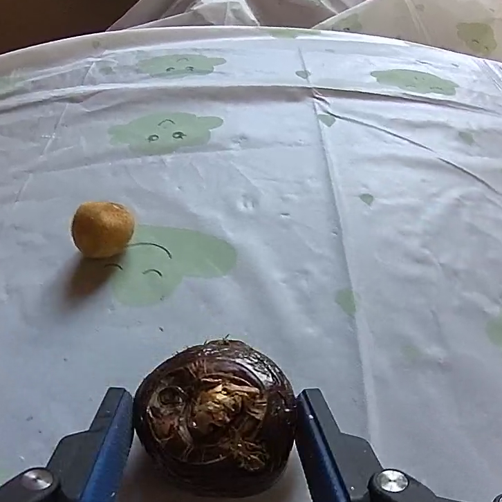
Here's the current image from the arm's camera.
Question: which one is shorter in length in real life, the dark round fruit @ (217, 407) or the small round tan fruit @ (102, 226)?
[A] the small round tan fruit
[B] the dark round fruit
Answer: A

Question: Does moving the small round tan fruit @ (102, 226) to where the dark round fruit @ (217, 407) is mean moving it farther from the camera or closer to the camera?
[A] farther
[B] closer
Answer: B

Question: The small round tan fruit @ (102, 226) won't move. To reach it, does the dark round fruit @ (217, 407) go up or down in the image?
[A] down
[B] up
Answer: B

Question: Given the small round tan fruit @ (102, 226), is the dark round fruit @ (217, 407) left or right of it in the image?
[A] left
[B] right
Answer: B

